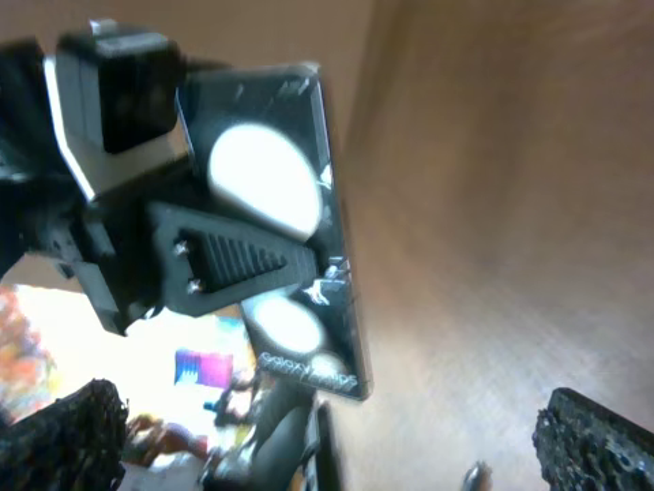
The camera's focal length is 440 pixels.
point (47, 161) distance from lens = 23.3 cm
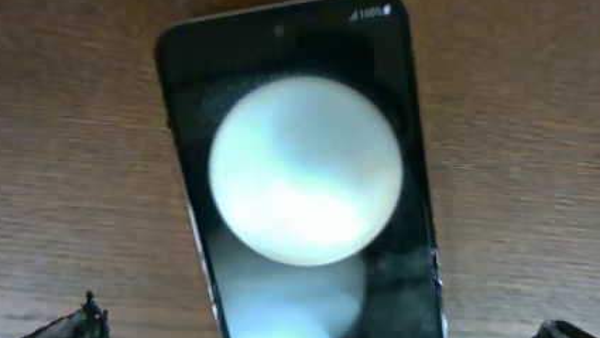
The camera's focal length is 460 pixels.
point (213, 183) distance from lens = 14.5 cm
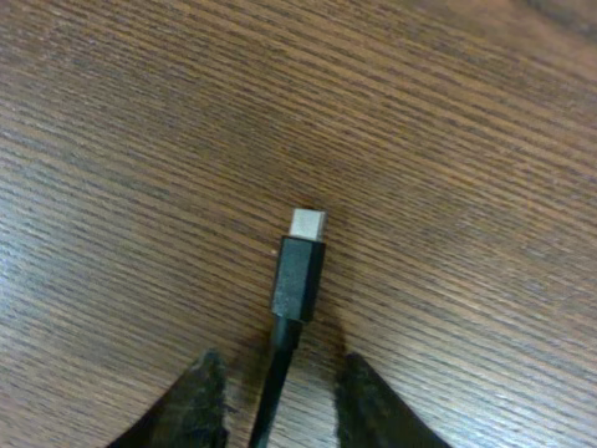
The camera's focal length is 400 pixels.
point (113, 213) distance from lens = 9.6 cm
